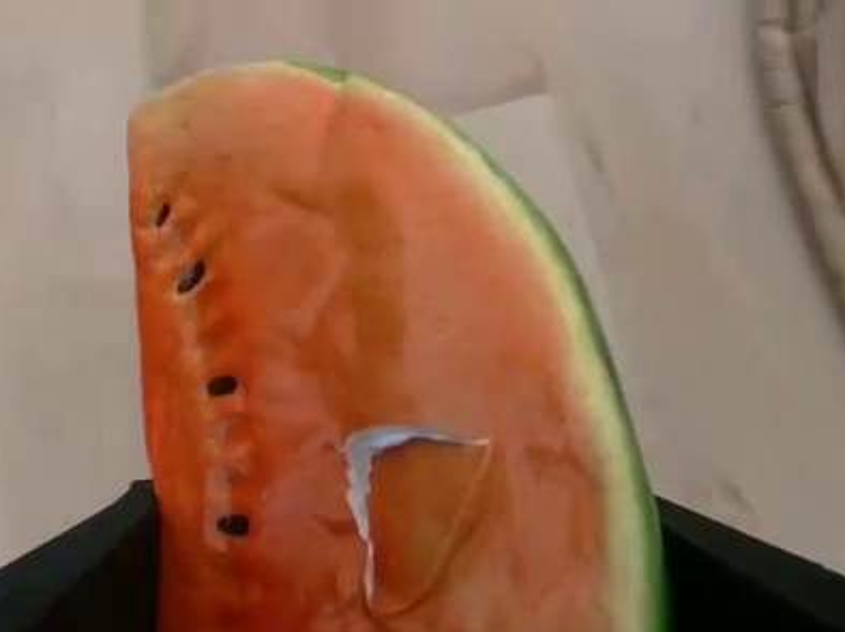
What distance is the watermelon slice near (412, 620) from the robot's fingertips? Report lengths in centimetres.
3.6cm
